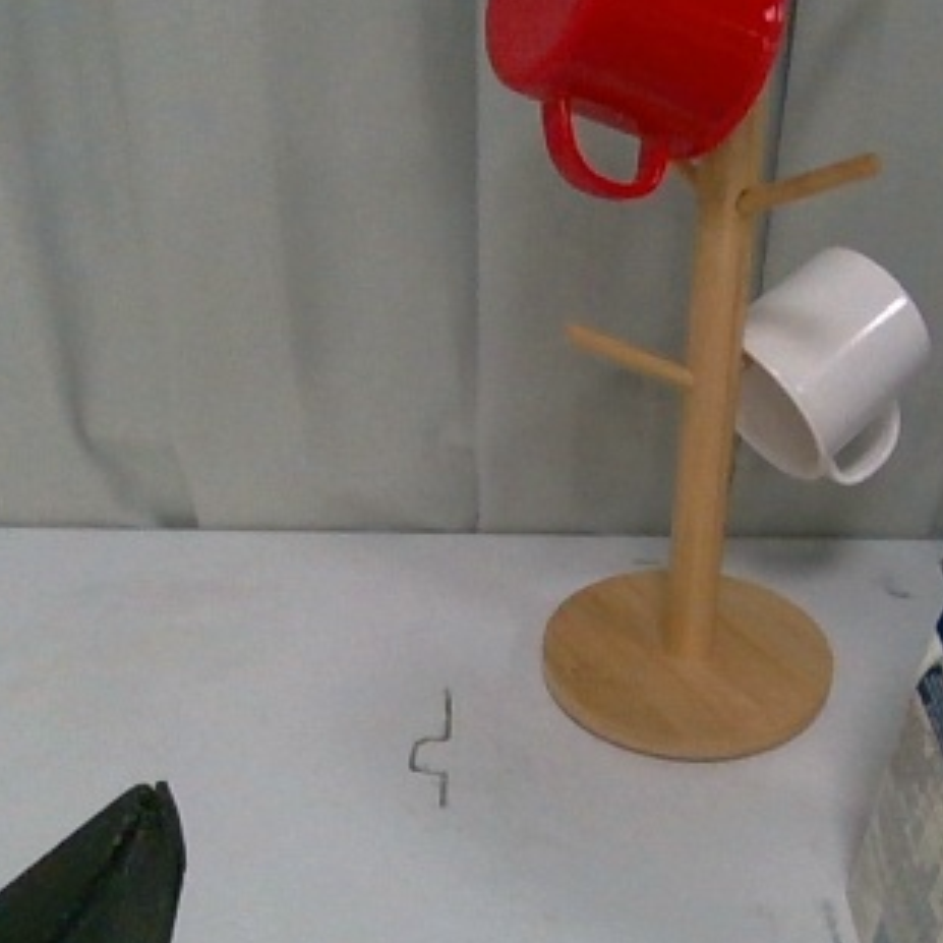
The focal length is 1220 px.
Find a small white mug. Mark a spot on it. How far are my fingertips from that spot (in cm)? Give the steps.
Where the fingertips would meet: pixel (652, 797), depth ~ 10.2 cm
Small white mug: pixel (834, 340), depth ~ 45.5 cm
Ahead = object depth - fingertip depth = 45.5 - 10.2 = 35.3 cm
Right of the fingertips ~ 9.9 cm
Down from the fingertips ~ -9.6 cm
Straight-line distance = sqrt(ahead**2 + right**2 + down**2) = sqrt(35.3**2 + 9.9**2 + (-9.6)**2) = 37.9 cm
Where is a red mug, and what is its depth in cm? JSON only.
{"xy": [630, 10], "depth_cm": 34.2}
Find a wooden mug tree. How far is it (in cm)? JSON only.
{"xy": [685, 660], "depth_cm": 51.7}
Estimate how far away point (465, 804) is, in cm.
46.3
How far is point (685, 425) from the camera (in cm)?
46.6
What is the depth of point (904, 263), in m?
0.523
